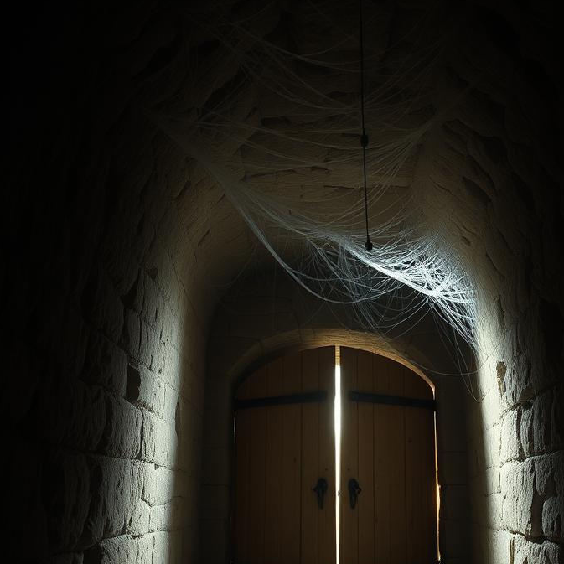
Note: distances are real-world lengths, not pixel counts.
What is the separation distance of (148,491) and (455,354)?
2.49m

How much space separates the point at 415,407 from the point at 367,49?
2963 millimetres

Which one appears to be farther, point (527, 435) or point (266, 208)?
point (266, 208)

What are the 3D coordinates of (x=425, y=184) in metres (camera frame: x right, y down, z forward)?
(0.74, -0.50, 3.39)

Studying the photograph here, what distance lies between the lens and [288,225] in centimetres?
358

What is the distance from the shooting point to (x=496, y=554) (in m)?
3.37

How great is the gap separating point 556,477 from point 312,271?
2.74m

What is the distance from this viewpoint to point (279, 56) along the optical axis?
2575 millimetres

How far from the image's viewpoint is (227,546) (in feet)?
14.7

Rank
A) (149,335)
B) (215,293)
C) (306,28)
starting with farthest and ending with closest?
1. (215,293)
2. (149,335)
3. (306,28)

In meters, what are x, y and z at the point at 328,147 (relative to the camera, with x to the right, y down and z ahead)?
(0.23, -0.65, 3.21)

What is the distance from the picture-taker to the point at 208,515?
14.6ft

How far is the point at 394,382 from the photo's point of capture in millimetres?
4837

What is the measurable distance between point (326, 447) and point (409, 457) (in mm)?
616

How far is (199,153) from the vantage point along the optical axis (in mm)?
2861

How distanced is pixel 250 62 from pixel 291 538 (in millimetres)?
3284

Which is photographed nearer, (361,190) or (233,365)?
(361,190)

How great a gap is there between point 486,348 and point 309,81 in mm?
1785

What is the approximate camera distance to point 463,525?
4252 millimetres

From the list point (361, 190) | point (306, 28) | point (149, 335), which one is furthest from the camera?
point (361, 190)

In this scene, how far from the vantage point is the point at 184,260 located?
3.59 meters

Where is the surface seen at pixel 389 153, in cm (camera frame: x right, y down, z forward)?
(52, -62, 319)

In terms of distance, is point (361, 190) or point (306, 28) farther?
point (361, 190)
